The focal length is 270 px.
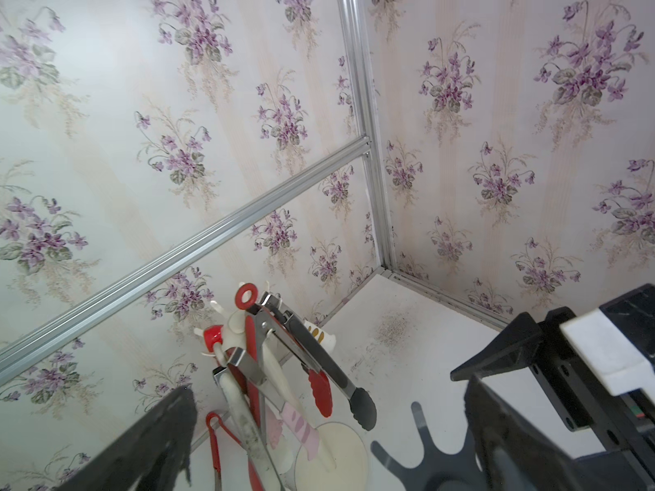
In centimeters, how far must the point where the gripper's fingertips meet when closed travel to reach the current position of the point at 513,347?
17.3

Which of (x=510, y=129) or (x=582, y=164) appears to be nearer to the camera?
(x=582, y=164)

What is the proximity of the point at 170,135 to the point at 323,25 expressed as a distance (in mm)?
389

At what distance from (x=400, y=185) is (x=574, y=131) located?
37.7cm

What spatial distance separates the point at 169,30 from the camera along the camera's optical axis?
1.418 feet

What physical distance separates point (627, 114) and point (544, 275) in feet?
1.04

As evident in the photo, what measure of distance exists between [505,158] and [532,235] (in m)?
0.17

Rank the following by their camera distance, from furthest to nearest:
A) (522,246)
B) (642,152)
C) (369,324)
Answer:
(369,324), (522,246), (642,152)

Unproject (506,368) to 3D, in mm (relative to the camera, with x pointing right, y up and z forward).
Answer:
(137, -88, 211)

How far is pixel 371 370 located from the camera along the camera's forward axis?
64.5 centimetres

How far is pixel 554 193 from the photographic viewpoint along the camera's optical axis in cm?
50.6

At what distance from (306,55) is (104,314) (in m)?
0.59

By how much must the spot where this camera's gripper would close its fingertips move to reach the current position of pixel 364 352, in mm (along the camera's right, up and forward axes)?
(91, -198, 592)

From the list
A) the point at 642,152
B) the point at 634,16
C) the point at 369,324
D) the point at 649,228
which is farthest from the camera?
the point at 369,324

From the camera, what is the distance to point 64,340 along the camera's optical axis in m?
0.41

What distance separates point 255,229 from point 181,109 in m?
0.25

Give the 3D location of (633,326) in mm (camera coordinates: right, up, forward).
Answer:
(155, -38, 138)

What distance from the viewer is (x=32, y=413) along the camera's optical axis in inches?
17.42

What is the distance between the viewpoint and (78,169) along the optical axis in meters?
0.40

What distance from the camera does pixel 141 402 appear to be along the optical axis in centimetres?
54.6

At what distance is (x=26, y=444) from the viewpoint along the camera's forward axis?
0.45 meters

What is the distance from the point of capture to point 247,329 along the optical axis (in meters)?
0.25

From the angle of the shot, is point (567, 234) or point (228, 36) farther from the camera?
point (567, 234)

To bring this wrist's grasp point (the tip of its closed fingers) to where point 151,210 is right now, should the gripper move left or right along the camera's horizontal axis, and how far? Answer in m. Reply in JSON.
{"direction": "left", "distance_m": 0.305}

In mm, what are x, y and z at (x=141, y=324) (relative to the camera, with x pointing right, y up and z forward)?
(-344, -137, 515)

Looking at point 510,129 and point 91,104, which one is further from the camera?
point 510,129

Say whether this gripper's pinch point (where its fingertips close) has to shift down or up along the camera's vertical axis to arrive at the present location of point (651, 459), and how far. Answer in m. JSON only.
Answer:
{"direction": "down", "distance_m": 0.066}
